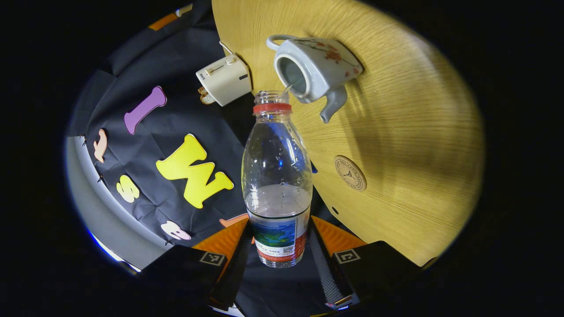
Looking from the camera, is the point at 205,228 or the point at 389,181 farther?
the point at 205,228

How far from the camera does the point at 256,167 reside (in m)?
0.097

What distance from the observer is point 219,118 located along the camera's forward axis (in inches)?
22.31

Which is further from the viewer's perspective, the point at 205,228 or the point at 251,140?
the point at 205,228

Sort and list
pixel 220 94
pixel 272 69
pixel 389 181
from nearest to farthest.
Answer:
pixel 389 181 < pixel 272 69 < pixel 220 94

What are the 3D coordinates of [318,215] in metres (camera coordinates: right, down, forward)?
(0.230, 0.372, 0.786)

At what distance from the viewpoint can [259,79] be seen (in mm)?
363

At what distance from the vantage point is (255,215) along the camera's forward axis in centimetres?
10.4

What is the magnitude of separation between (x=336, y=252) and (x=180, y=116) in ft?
2.552

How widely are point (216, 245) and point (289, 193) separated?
7.4 cm

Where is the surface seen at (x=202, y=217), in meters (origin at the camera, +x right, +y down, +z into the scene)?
(-0.456, 0.364, 0.661)

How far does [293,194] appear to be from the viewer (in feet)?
0.327

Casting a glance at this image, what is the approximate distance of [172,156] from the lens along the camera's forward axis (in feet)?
1.844

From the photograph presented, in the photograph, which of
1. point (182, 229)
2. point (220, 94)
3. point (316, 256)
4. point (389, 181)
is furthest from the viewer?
point (182, 229)

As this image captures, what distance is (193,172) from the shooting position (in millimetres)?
595

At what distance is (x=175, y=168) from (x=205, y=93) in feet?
1.469

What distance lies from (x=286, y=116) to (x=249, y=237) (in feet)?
0.410

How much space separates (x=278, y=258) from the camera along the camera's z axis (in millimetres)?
112

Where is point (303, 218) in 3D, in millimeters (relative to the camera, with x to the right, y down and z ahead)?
(19, 53, 108)

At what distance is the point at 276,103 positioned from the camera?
0.094m

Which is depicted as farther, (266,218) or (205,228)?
(205,228)

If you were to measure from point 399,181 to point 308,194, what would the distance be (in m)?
0.159

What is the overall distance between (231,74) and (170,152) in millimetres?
538
